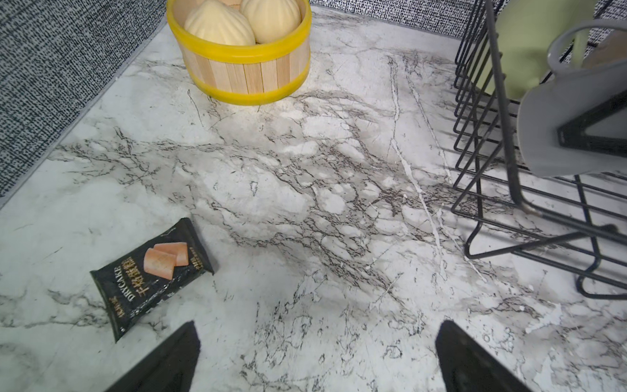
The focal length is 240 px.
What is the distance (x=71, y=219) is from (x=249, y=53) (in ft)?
0.713

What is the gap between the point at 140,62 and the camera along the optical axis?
30.4cm

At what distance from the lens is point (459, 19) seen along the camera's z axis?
0.413 metres

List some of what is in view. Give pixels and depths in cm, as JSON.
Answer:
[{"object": "black snack packet", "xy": [151, 272], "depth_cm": 17.9}]

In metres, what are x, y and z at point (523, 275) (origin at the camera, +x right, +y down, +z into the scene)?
(0.200, 0.071, 0.228)

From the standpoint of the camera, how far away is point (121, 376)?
168 millimetres

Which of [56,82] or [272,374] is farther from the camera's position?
[56,82]

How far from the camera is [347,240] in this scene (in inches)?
8.95

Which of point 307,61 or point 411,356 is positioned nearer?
point 411,356

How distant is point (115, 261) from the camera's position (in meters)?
0.181

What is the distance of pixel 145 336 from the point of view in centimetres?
18.0

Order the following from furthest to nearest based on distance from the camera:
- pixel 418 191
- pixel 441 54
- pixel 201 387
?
pixel 441 54 > pixel 418 191 > pixel 201 387

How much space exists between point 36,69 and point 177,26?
0.591 feet

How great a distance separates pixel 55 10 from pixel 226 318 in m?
0.379

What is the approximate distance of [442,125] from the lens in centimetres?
30.4

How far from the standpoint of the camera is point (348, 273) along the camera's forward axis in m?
0.214

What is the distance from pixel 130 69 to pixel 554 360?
1.694 ft

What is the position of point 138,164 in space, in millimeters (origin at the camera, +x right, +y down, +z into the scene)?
(-176, -30, 241)
